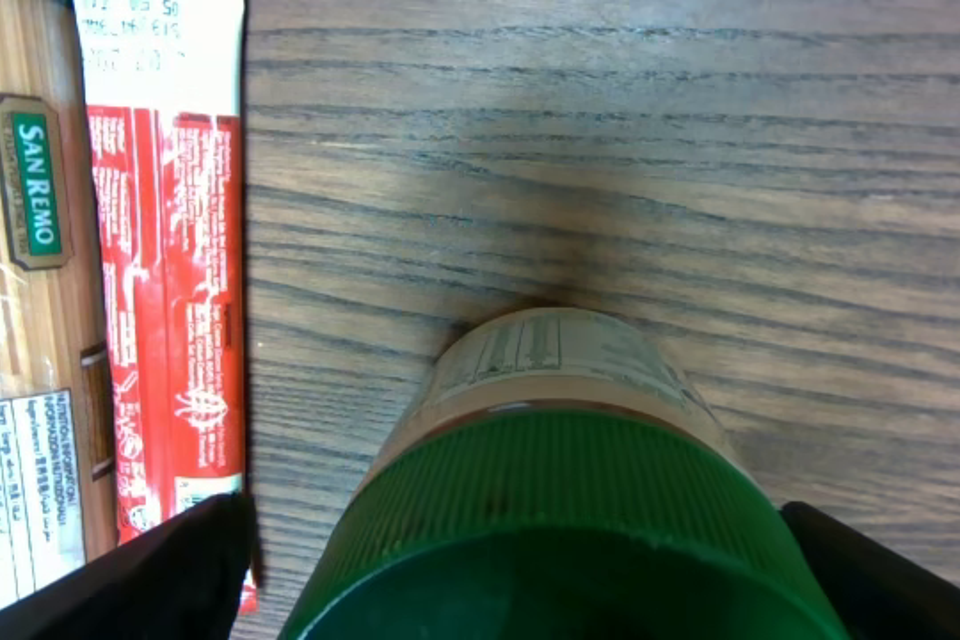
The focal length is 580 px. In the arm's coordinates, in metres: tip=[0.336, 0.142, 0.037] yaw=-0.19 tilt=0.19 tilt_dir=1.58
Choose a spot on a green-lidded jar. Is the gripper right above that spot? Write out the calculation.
Green-lidded jar: pixel (560, 518)
Going straight down, the gripper lands at: (517, 418)
Offset right in the picture ≈ 0.006 m
Offset up in the picture ≈ 0.022 m (as if seen from straight overhead; perspective puts the point's pixel below the landing spot)
Picture right, in the arm's axes = (cos(yaw), sin(yaw)) = (cos(-0.19), sin(-0.19)) = (0.982, -0.189)
Picture up, in the arm's axes = (-sin(yaw), cos(yaw)) = (0.189, 0.982)
Move = offset right × picture right + offset up × picture up = 0.006 × (0.982, -0.189) + 0.022 × (0.189, 0.982) = (0.010, 0.020) m
Target = tip + move = (0.336, 0.142) + (0.010, 0.020) = (0.346, 0.162) m
Distance to move = √(0.010² + 0.020²) = 0.022 m
Lined up (within 0.02 m)? 0.022 ≥ 0.02, so no
